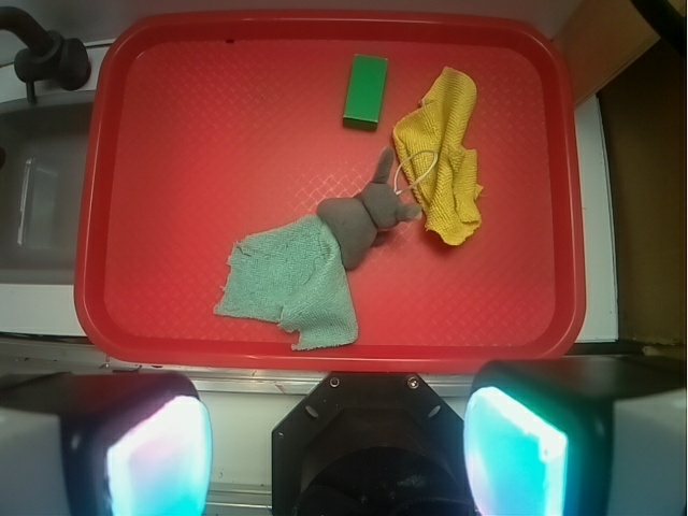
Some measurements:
Input: Estimate depth: the light blue cloth. Use a full sentence. Not visible? Then just say "N/A".
Output: Seen from the camera, the light blue cloth lies at a depth of 284 mm.
Input: Estimate the distance from the camera to point <68, 95>. Use a full sentence.
Output: From the lens, point <68, 95> is about 315 mm away.
Input: Find the gray animal and give the pixel. Not visible? Then just say "N/A".
Output: <360, 213>
